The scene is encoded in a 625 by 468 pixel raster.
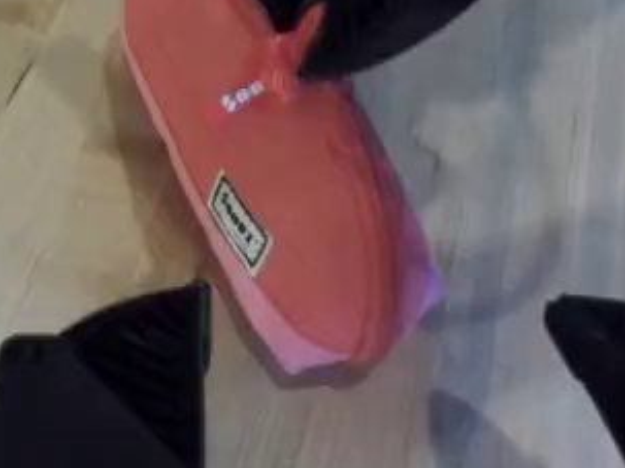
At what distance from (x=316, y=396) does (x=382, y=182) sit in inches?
4.05

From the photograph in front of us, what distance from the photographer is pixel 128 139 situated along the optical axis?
14.26 inches

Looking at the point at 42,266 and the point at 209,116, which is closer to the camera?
the point at 209,116

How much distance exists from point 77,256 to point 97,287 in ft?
0.061

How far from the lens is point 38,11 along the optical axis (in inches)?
15.59

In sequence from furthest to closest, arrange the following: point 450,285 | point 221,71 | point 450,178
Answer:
point 450,178 > point 450,285 > point 221,71

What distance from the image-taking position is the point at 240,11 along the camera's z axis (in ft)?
0.887

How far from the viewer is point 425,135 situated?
1.275 ft

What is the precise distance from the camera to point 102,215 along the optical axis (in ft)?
1.113

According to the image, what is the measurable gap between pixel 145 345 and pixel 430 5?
0.104 metres

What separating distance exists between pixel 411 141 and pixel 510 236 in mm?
67

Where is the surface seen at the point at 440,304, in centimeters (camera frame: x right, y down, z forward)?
(5.6, 3.1, 34.2)

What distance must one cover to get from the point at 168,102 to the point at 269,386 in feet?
0.416

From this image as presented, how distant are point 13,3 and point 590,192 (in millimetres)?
314

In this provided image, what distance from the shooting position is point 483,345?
33.5 cm

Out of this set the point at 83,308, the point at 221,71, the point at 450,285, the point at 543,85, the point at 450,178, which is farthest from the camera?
the point at 543,85

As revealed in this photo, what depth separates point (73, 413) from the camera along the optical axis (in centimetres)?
10.6

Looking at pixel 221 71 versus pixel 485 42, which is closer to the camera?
pixel 221 71

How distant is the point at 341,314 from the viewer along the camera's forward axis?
0.263m

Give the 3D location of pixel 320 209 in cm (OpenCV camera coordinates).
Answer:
(0.2, -0.8, 25.8)

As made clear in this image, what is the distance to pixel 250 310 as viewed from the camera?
11.56 inches

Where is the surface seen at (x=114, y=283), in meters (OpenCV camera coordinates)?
(-0.087, 0.022, 0.323)

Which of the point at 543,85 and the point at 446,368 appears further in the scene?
the point at 543,85
